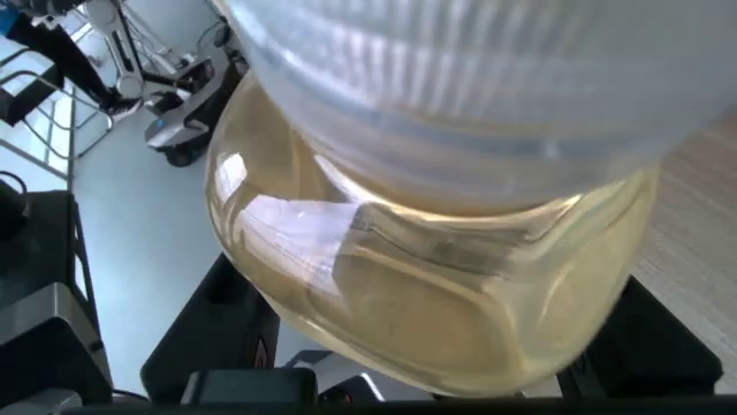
Q1. Which is nearer in depth, point x=54, y=276 or point x=719, y=294?
A: point x=54, y=276 B: point x=719, y=294
A1. B

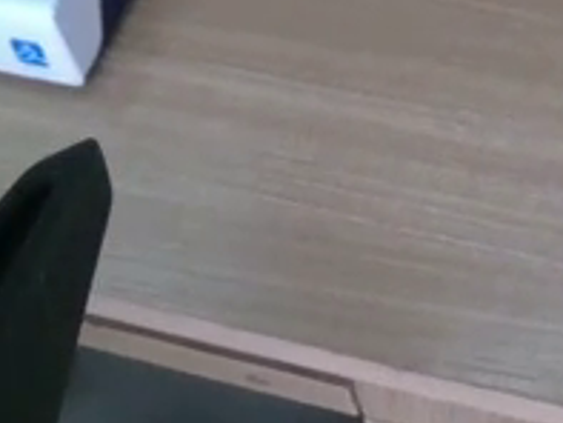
Q2. Which is nearer in depth, point x=252, y=407 or point x=335, y=195?
A: point x=335, y=195 B: point x=252, y=407
A2. A

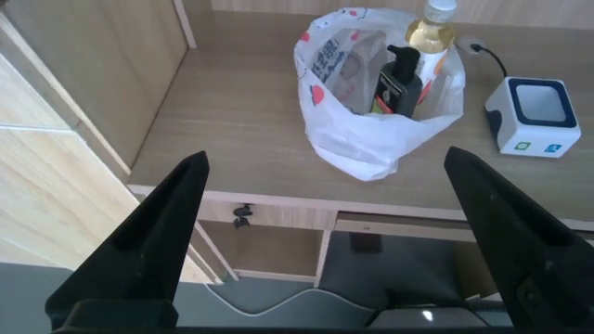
Q3. Which is nearer in depth, the bag at x=353, y=147 or point x=465, y=32?
A: the bag at x=353, y=147 B: point x=465, y=32
A3. A

